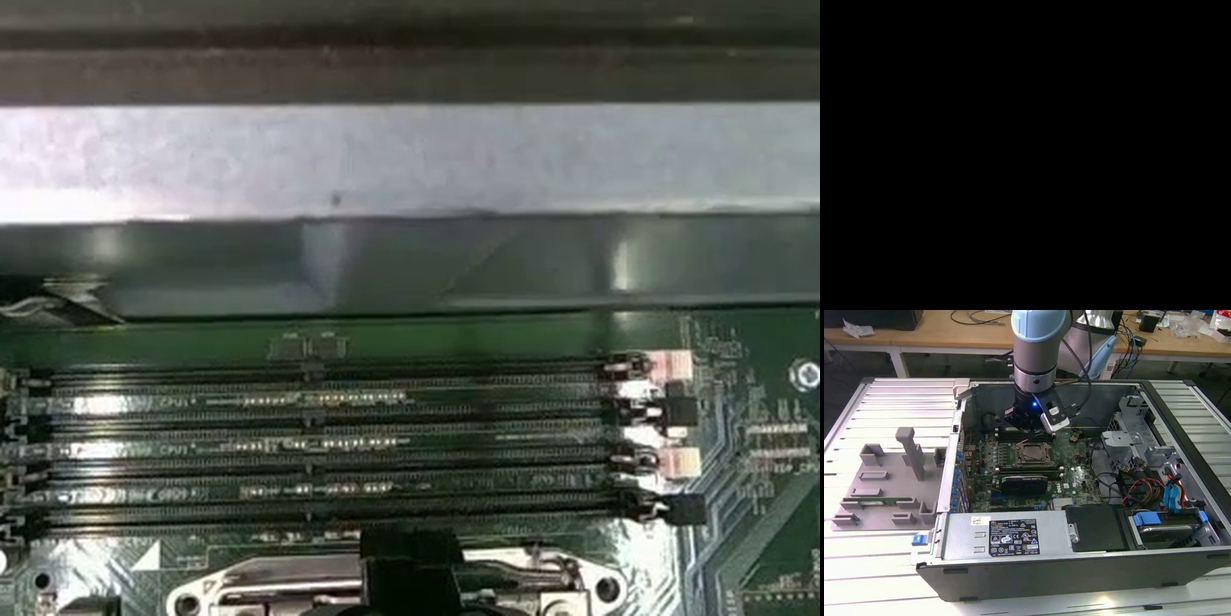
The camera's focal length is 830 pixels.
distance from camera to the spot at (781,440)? 0.204 m
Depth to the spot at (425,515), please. 0.192 m
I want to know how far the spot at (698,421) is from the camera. 0.203 m
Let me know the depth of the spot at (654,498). 0.186 m
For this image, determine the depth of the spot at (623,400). 0.195 m
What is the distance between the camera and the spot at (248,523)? 0.188 m
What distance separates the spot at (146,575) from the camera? 0.185 m
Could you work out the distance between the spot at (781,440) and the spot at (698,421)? 0.021 m
